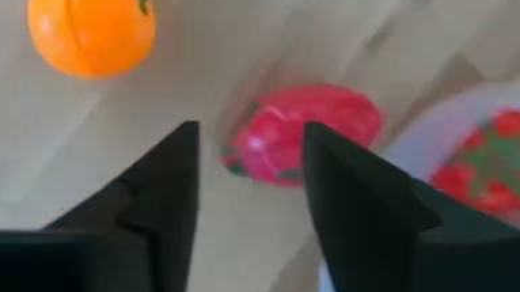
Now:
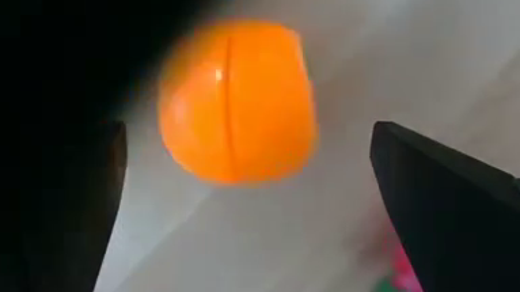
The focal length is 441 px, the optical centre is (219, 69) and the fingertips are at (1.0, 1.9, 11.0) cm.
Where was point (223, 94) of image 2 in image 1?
[66, 4]
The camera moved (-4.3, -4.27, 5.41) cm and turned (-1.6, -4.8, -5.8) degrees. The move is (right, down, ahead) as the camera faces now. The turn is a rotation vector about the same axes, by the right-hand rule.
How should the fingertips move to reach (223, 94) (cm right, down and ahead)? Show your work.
Match in image 1: (66, 4)
Lens distortion: small
Corrected for the turn = (66, 4) rotated by (1.6, 4.8, 5.8) degrees = (113, -20)
Parallax in y = -20 − 94 = -114 px
Pixels from centre = -20 − 69 = -89 px
Depth = (focal length × move down − pixels from centre × move ahead) ÷ parallax = (441 × (-4.27) − (-89) × 5.41) ÷ (-114) = (-1883.07 − (-481.49)) ÷ (-114) = -1401.58 ÷ (-114) = 12.3 cm
Right of the camera = (x − centre x) × depth ÷ focal length = (223 − 219) × 12.3 ÷ 441 = 0.1 cm
Down from the camera = (y − centre y) × depth ÷ focal length = (94 − 69) × 12.3 ÷ 441 = 0.7 cm
Offset = (right, down, depth) − fingertips = (0.1, 0.7, 12.3) − (1.0, 1.9, 11.0) = (-0.9, -1.2, 1.3) cm
Between the fingers? no
